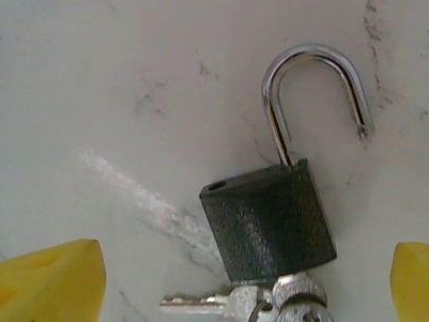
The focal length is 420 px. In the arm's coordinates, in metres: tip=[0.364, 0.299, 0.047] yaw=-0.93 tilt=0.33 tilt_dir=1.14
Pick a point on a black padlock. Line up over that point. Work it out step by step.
Black padlock: pixel (269, 220)
Spot straight below the gripper: (259, 223)
Error right in the picture ≈ 0.003 m
Error up in the picture ≈ 0.002 m
Picture right, in the arm's axes = (cos(yaw), sin(yaw)) = (cos(-0.93), sin(-0.93)) = (0.598, -0.802)
Picture up, in the arm's axes = (-sin(yaw), cos(yaw)) = (0.802, 0.598)
Move = error right · picture right + error up · picture up = 0.003 · (0.598, -0.802) + 0.002 · (0.802, 0.598) = (0.003, -0.001) m
Goal = tip + move = (0.364, 0.299) + (0.003, -0.001) = (0.367, 0.298) m
Length of the move = √(0.003² + (-0.001)²) = 0.003 m
Lined up already (within 0.02 m)? 0.003 < 0.02, so yes
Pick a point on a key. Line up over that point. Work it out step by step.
Key: pixel (194, 303)
Spot straight below the gripper: (259, 223)
Error right in the picture ≈ -0.024 m
Error up in the picture ≈ -0.035 m
Picture right, in the arm's axes = (cos(yaw), sin(yaw)) = (cos(-0.93), sin(-0.93)) = (0.598, -0.802)
Picture up, in the arm's axes = (-sin(yaw), cos(yaw)) = (0.802, 0.598)
Move = error right · picture right + error up · picture up = -0.024 · (0.598, -0.802) + (-0.035) · (0.802, 0.598) = (-0.042, -0.002) m
Goal = tip + move = (0.364, 0.299) + (-0.042, -0.002) = (0.322, 0.297) m
Length of the move = √((-0.042)² + (-0.002)²) = 0.042 m
Lined up already (within 0.02 m)? 0.042 ≥ 0.02, so no
